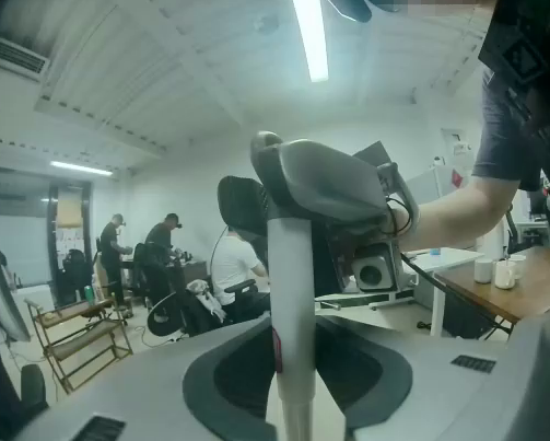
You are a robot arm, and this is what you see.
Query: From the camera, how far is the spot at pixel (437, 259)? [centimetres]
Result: The depth is 66.0 centimetres.
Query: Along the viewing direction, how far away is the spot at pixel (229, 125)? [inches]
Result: The camera is 99.0 inches from the spot at pixel (229, 125).
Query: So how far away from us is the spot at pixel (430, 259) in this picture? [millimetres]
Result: Its depth is about 782 millimetres.
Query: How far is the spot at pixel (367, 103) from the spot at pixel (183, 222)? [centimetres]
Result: Estimated: 339.3 centimetres.
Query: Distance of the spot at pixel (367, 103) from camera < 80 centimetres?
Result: No.
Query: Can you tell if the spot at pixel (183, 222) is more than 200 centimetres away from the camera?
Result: Yes.
